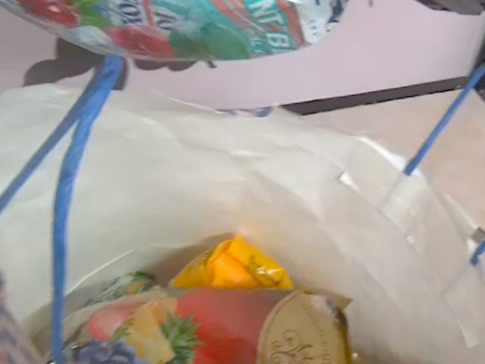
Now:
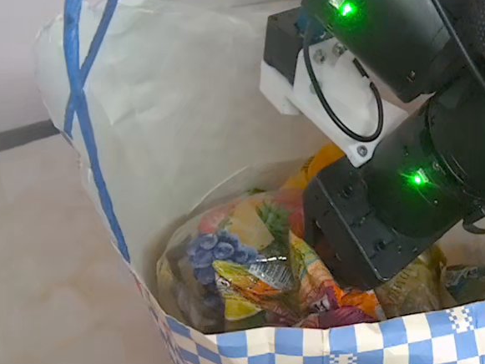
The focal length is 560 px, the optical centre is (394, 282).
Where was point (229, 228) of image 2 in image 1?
[126, 339]
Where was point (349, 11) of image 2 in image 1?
moved
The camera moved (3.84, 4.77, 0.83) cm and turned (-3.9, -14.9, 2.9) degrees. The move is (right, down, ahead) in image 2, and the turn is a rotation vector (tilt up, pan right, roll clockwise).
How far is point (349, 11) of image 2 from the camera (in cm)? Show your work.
Match in image 1: it moved, so can't triangulate
Depth: about 22.0 cm
